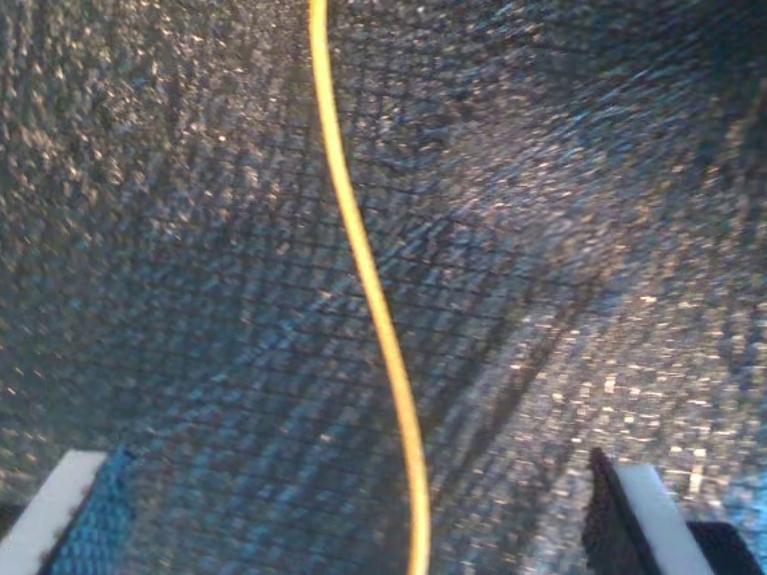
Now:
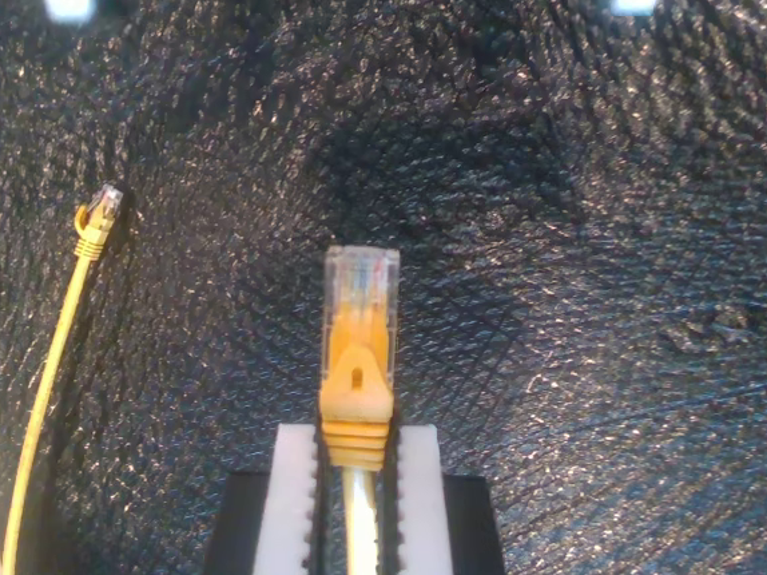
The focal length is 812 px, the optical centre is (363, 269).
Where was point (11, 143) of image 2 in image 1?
out of view
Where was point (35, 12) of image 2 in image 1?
out of view
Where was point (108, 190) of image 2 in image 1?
out of view
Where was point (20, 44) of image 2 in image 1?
out of view
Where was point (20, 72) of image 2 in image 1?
out of view
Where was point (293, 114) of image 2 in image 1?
out of view
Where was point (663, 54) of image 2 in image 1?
out of view
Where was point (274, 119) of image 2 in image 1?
out of view
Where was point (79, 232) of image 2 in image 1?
out of view
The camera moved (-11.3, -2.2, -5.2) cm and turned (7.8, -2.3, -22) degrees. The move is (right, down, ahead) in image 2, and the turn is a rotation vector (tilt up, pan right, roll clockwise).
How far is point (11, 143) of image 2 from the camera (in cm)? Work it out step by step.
In image 1: out of view, so can't triangulate
Depth by eye ~ 42.0 cm
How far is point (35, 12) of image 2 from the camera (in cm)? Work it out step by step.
In image 1: out of view, so can't triangulate
Depth by eye ~ 41.7 cm
